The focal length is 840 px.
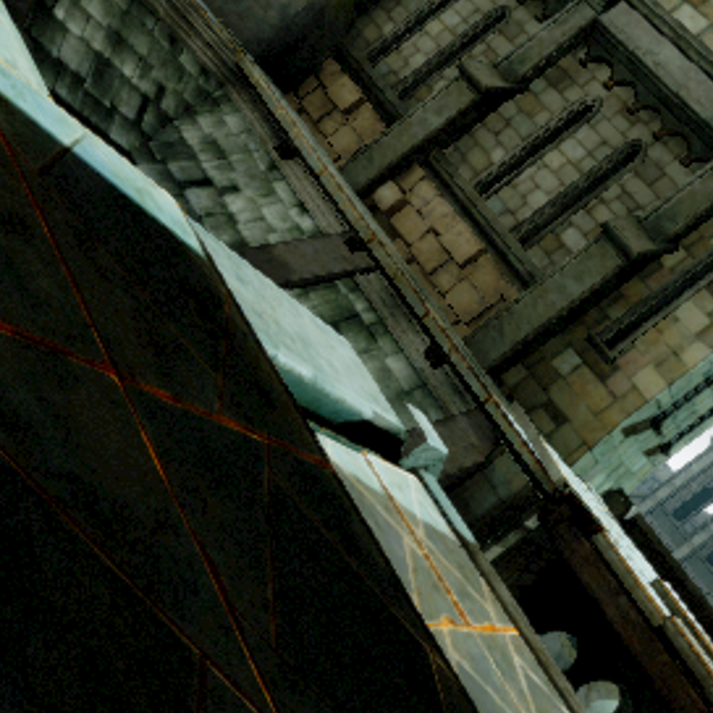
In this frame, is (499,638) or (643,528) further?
(643,528)

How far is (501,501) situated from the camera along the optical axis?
8560mm

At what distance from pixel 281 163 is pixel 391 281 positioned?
8.07 ft

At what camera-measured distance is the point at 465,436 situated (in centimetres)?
890

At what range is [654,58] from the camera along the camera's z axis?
443 inches

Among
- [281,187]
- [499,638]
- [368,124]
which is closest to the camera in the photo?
[499,638]

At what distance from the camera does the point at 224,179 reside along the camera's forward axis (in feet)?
35.8

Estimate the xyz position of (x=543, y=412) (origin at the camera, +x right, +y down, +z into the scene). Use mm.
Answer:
(2464, 716, 10573)

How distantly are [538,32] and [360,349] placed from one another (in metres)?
6.05

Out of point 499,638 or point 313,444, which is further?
point 499,638

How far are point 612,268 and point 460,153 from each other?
3310 millimetres

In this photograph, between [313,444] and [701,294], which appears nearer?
[313,444]

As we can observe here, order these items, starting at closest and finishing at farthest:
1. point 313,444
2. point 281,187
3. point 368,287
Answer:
point 313,444, point 368,287, point 281,187

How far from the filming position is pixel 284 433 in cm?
211

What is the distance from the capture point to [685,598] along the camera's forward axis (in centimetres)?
1221

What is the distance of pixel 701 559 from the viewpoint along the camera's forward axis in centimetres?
4636

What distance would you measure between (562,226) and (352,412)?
24.6 feet

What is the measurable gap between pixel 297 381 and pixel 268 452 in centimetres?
225

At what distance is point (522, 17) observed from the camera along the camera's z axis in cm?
1270

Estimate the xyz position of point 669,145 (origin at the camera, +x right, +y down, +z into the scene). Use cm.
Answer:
(436, -293, 1100)

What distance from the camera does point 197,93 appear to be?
1172cm

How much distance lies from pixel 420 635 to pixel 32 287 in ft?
3.66

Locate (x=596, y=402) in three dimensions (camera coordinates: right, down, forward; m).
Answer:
(3.10, 0.58, 10.37)
